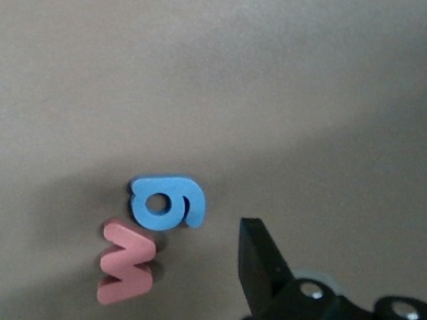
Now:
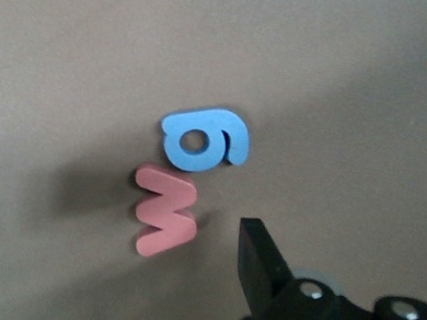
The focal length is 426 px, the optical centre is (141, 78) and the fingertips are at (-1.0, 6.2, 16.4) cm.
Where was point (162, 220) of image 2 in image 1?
[122, 272]
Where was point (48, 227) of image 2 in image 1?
[20, 267]
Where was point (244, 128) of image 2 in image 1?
[202, 196]
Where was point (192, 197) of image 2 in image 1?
[151, 253]
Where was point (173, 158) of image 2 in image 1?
[138, 216]
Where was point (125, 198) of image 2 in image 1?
[92, 249]
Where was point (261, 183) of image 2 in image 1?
[212, 246]
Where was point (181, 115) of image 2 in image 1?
[149, 179]
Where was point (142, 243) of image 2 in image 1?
[102, 292]
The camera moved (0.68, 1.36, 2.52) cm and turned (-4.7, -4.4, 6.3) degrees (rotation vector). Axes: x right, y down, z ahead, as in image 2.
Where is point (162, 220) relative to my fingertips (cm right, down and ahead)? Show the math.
In image 1: (122, 272)
Lens distortion: small
With the camera's turn undone = (122, 272) rotated by (4.7, 4.4, -6.3) degrees = (174, 231)
Disparity in x = 174 - 162 = 12 px
Pixels from centre = 174 - 141 = 33 px
Depth = (focal length × move right - pixels from centre × move ahead) / disparity = (426 × 0.68 - 33 × 2.52) / 12 = (289.68 - 83.16) / 12 = 206.52 / 12 = 17.2 cm
Right of the camera = (x - centre x) × depth / focal length = (162 - 141) × 17.2 / 426 = 0.8 cm
Down from the camera = (y - centre y) × depth / focal length = (220 - 78) × 17.2 / 426 = 5.7 cm
From the fingertips = (right, down, depth) - fingertips = (0.8, 5.7, 17.2) - (-1.0, 6.2, 16.4) = (1.8, -0.5, 0.8) cm
Would closing now pinch that exact spot? maybe
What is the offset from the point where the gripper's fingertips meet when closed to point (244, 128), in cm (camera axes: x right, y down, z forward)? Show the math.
In image 1: (202, 196)
Lens distortion: small
With the camera's turn undone = (202, 196) rotated by (4.7, 4.4, -6.3) degrees = (245, 152)
Disparity in y = 152 - 128 = 24 px
Pixels from centre = 152 - 78 = 74 px
Depth = (focal length × move down - pixels from centre × move ahead) / disparity = (426 × 1.36 - 74 × 2.52) / 24 = (579.36 - 186.48) / 24 = 392.88 / 24 = 16.4 cm
Right of the camera = (x - centre x) × depth / focal length = (244 - 141) × 16.4 / 426 = 4.0 cm
Down from the camera = (y - centre y) × depth / focal length = (128 - 78) × 16.4 / 426 = 1.9 cm
From the fingertips = (right, down, depth) - fingertips = (4.0, 1.9, 16.4) - (-1.0, 6.2, 16.4) = (5.0, -4.3, 0.0) cm
Would closing now pinch that exact spot? no
